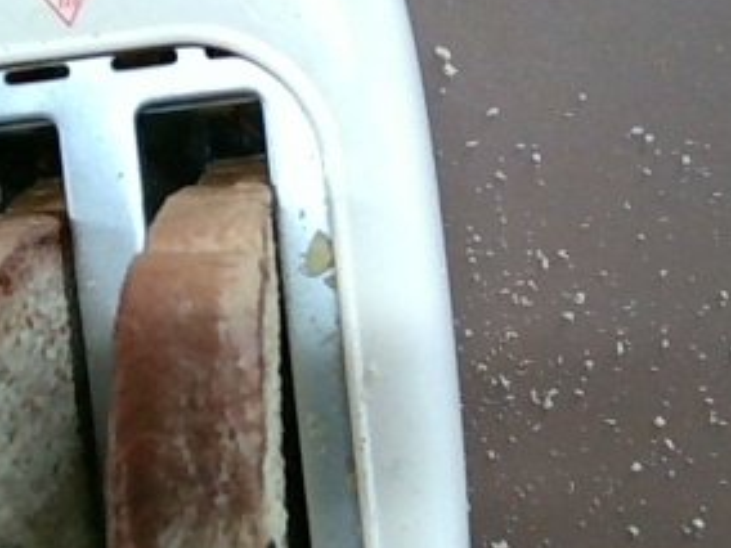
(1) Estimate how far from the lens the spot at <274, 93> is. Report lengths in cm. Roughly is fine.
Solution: 19 cm
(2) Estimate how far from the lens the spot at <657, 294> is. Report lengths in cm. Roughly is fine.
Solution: 36 cm
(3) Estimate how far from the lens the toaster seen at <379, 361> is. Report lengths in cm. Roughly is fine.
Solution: 19 cm
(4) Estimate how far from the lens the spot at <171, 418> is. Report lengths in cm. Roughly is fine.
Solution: 13 cm
